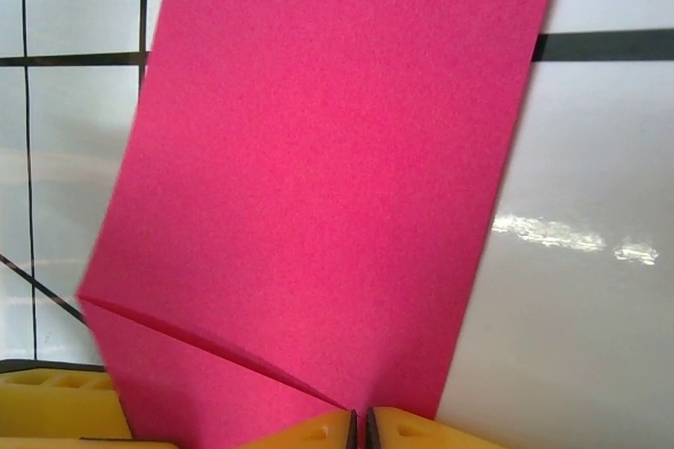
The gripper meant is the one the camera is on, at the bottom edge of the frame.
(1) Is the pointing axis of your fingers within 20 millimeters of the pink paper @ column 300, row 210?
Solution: No.
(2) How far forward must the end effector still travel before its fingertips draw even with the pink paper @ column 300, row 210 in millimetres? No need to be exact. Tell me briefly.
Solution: About 27 millimeters, forward only.
